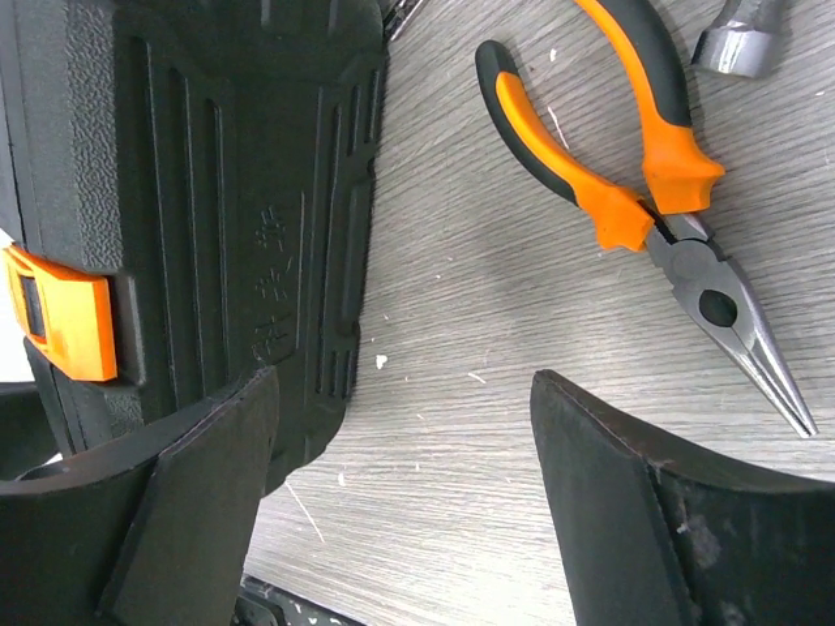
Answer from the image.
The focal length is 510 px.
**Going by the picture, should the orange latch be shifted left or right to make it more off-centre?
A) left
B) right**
A

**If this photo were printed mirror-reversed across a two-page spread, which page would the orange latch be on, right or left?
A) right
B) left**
A

